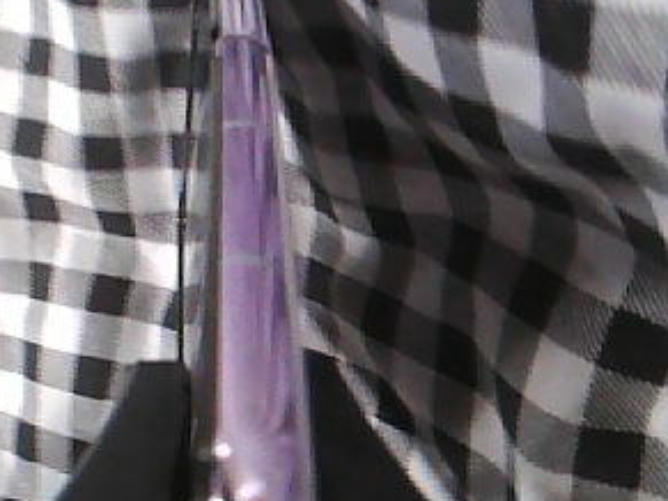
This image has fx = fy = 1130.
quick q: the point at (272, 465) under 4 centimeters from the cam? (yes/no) no
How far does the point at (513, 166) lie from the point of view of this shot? 18.6 centimeters
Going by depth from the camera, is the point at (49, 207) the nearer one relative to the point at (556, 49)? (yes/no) no
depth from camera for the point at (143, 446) 9.4 centimeters
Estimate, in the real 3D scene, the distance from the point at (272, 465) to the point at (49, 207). 20.9 centimeters
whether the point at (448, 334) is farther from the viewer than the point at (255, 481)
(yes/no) yes
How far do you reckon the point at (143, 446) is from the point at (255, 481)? 1.0 centimeters
